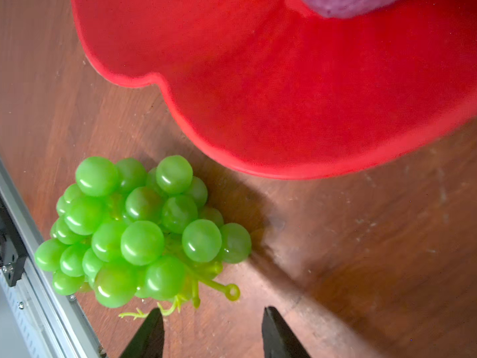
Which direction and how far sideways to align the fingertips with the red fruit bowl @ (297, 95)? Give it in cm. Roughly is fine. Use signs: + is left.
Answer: -3
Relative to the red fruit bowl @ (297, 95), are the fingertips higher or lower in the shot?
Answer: lower
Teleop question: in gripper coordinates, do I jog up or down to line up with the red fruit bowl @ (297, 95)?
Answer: up
